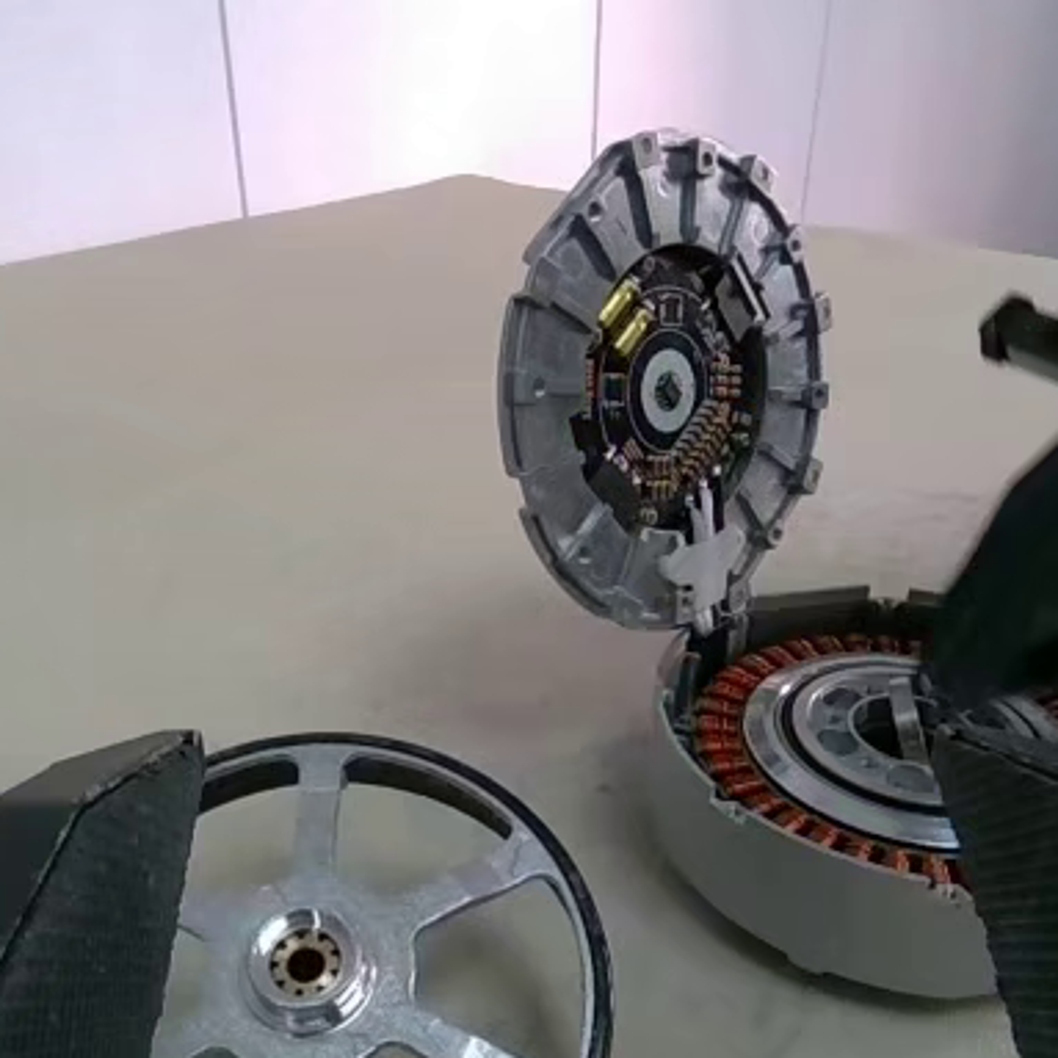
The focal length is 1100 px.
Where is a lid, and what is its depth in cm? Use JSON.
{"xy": [658, 379], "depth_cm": 20.1}
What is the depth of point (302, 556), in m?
0.305
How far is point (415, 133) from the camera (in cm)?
84.9
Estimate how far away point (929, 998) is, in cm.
17.0
